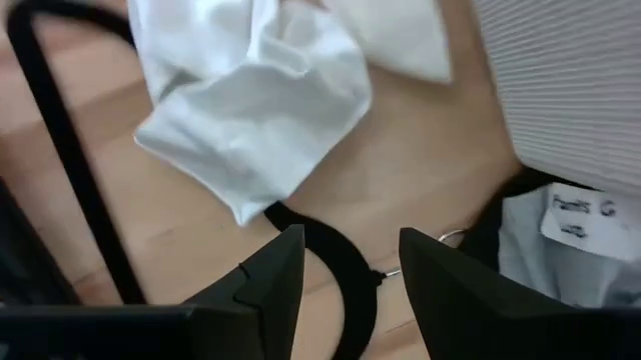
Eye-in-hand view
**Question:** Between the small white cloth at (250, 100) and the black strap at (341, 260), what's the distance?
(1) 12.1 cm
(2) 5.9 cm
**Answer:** 1

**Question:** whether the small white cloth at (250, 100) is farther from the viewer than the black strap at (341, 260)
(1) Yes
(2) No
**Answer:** 2

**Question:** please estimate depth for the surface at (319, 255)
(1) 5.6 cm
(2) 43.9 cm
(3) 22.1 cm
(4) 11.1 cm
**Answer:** 3

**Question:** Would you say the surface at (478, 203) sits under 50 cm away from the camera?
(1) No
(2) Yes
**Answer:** 2

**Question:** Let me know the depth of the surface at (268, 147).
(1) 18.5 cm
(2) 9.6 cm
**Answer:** 1

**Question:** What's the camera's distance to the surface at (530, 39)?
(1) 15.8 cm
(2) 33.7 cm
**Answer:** 1

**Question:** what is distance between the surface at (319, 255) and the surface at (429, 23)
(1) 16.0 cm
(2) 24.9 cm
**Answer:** 1

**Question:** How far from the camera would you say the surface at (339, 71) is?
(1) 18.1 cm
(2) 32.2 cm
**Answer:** 1

